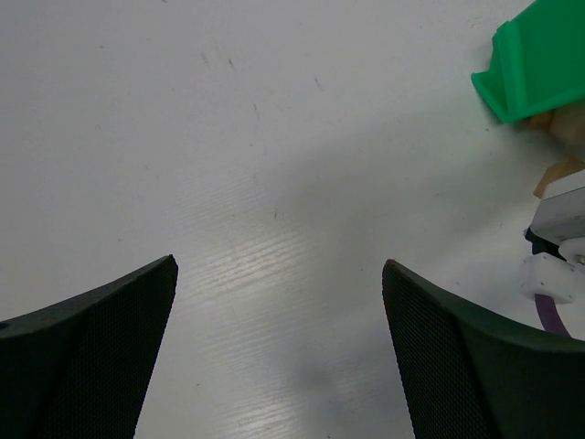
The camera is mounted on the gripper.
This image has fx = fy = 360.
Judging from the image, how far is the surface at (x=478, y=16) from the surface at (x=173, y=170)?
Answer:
32.9 cm
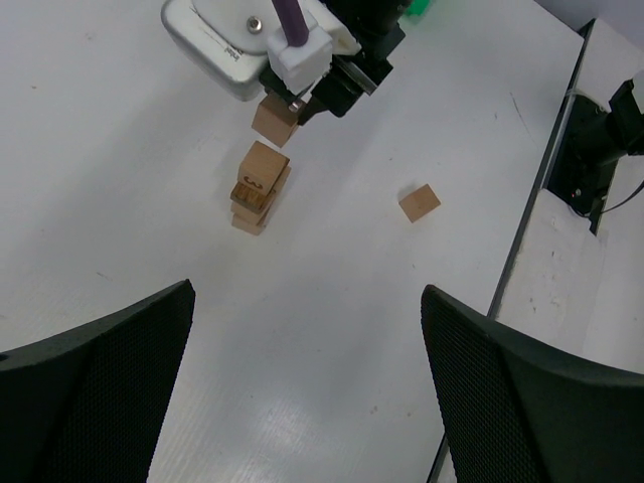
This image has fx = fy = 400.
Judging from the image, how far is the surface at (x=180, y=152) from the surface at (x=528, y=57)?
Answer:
55.6 cm
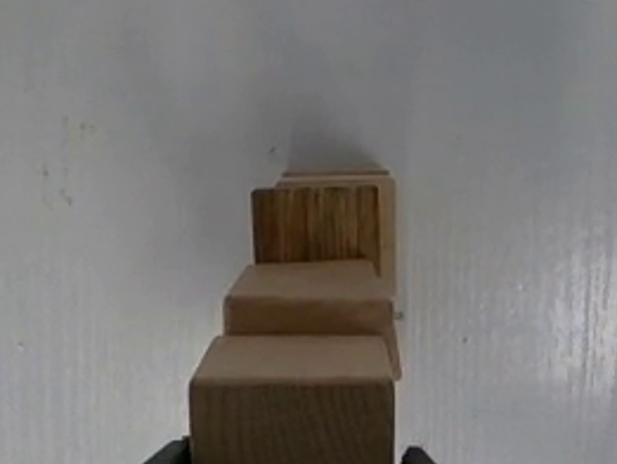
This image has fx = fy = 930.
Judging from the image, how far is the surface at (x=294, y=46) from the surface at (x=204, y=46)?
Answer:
2.7 cm
